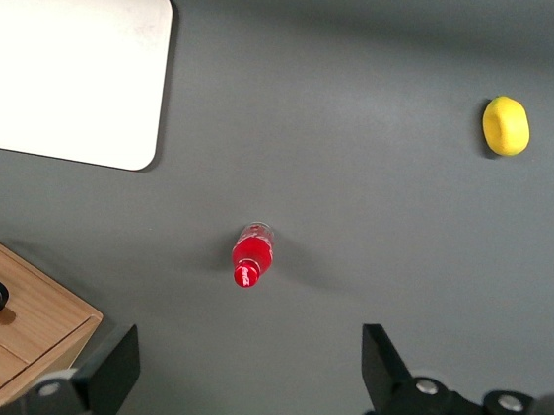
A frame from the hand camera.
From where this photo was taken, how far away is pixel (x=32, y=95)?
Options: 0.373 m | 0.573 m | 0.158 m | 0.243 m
0.573 m
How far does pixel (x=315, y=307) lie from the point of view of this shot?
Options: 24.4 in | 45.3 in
24.4 in
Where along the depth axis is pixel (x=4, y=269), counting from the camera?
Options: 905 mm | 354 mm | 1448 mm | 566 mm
566 mm
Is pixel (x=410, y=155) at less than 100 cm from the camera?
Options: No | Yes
Yes
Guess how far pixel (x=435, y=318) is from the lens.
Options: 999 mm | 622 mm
622 mm
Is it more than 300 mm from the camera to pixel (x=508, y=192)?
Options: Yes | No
Yes
